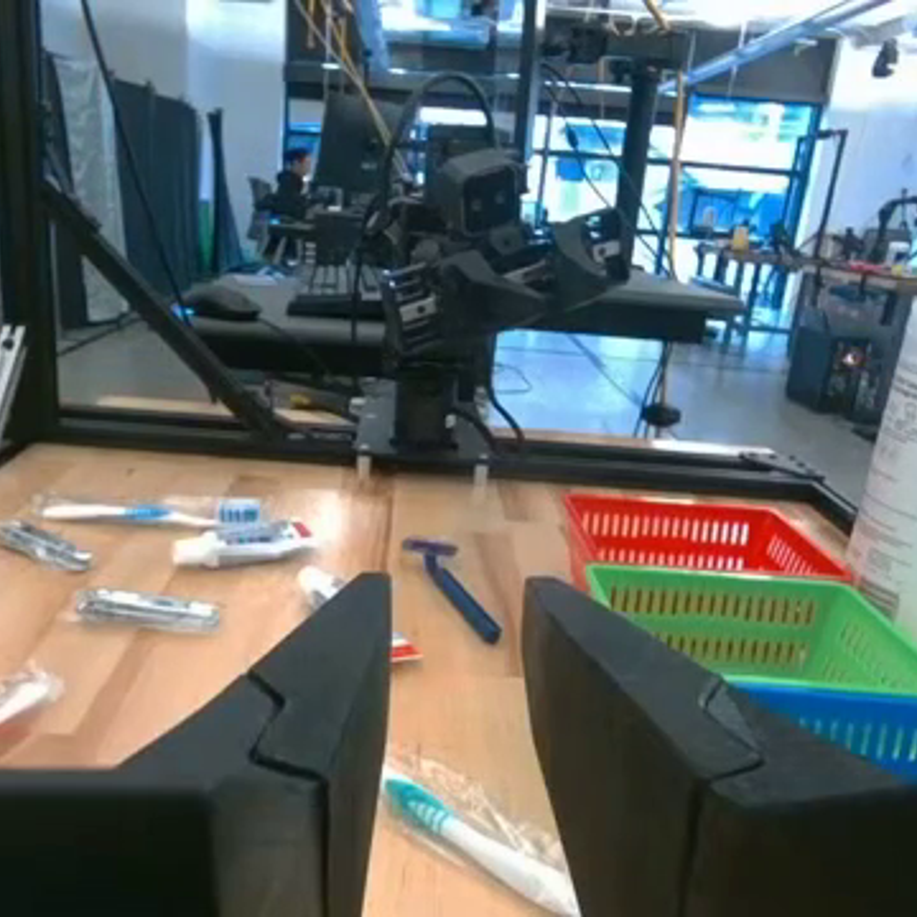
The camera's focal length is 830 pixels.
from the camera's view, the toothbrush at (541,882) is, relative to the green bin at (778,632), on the left.
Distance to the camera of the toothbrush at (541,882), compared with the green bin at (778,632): closer.
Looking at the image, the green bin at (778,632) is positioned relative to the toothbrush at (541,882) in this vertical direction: up.
